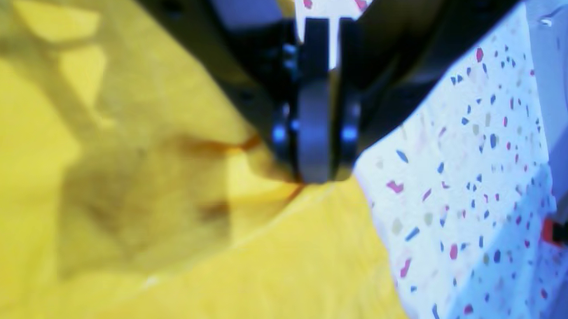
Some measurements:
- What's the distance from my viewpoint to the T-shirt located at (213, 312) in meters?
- 0.179 m
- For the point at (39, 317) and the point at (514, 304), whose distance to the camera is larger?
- the point at (514, 304)
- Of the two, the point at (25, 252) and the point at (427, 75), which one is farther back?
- the point at (25, 252)
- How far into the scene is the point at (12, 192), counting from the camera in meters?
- 0.131 m
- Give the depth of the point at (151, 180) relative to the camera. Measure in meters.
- 0.147 m
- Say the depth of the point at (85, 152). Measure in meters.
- 0.136 m
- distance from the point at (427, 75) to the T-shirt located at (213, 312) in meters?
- 0.147 m
